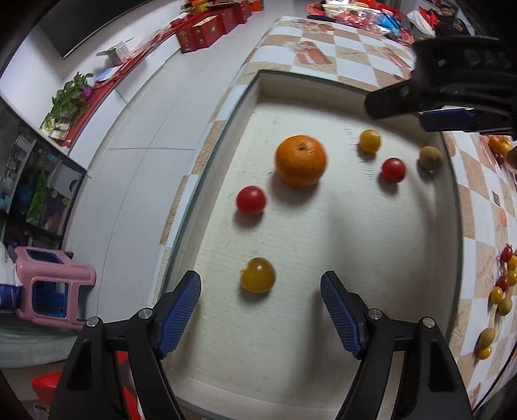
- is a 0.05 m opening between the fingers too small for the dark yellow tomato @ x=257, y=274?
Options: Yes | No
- No
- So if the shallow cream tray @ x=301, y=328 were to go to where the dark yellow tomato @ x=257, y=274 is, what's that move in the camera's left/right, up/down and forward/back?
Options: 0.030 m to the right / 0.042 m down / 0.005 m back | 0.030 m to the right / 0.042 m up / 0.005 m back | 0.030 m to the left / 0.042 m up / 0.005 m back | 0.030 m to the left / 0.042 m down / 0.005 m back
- 0.030 m to the left / 0.042 m up / 0.005 m back
